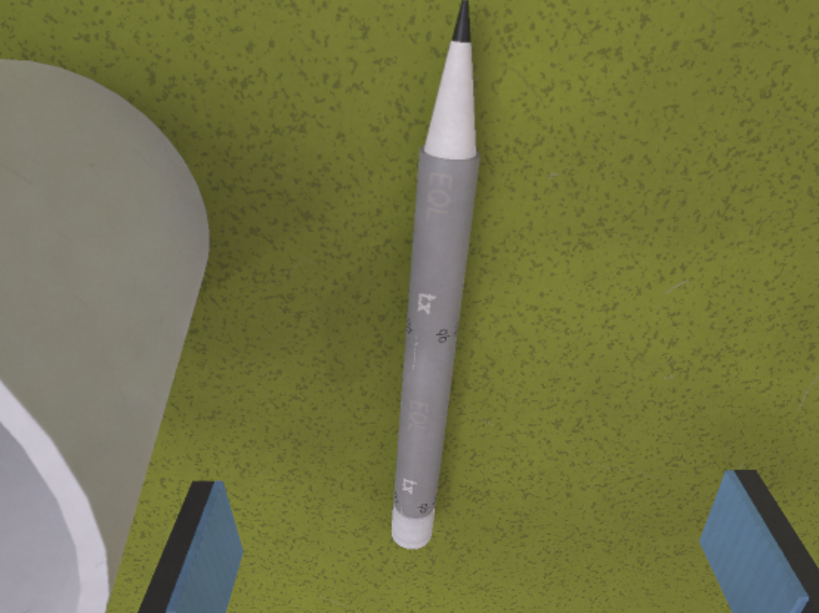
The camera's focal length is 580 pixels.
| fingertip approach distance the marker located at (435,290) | 23mm |
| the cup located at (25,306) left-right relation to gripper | left |
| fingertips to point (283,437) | 61mm |
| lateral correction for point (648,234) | right |
